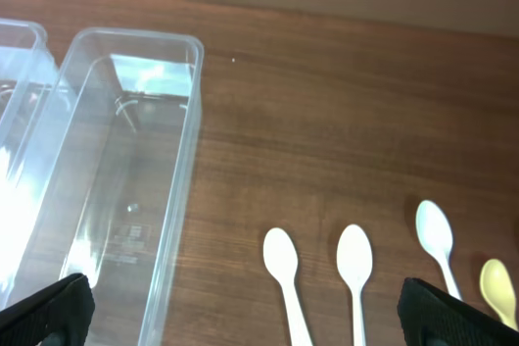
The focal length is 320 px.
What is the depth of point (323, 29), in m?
0.464
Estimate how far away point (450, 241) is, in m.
0.337
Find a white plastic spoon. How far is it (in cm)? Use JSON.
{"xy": [434, 230], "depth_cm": 34.0}
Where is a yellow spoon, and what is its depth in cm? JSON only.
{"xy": [496, 287], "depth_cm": 32.0}
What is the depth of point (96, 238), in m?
0.335
